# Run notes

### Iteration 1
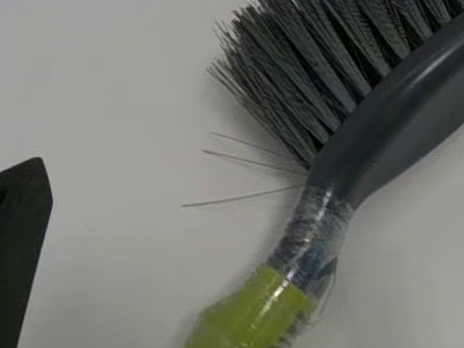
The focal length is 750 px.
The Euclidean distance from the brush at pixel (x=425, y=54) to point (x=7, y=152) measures 18.0 cm.
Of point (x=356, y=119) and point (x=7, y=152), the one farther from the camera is point (x=7, y=152).
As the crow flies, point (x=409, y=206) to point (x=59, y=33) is 17.8 cm.

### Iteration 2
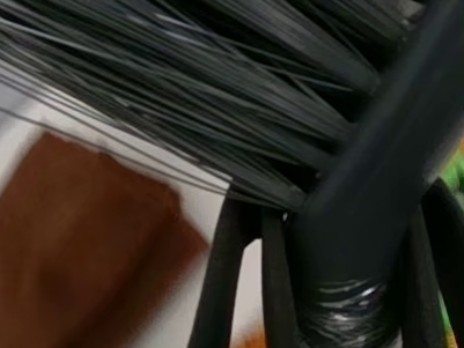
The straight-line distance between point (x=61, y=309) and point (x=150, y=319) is 4.3 cm.
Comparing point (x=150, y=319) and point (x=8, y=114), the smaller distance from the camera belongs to point (x=150, y=319).
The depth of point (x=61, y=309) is 33.8 cm.
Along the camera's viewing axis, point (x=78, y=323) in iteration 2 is 33.9 cm out.
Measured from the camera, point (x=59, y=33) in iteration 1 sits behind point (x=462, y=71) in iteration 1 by 11.3 cm.
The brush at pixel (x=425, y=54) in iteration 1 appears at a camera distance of 22.5 cm.
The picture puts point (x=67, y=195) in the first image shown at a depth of 29.8 cm.
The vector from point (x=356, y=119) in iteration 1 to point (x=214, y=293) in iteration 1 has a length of 7.9 cm.
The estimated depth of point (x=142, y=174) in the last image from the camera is 37.1 cm.
